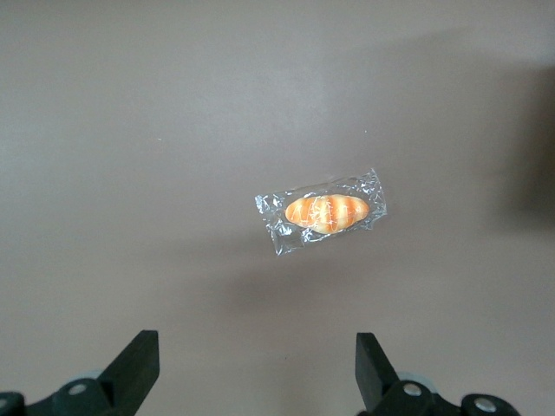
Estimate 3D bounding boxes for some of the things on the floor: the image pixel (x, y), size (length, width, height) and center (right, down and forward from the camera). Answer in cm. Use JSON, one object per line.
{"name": "plastic wrapped bread", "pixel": [295, 219], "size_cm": [20.4, 10.1, 2.9], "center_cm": [7.7, 1.0, 54.9]}

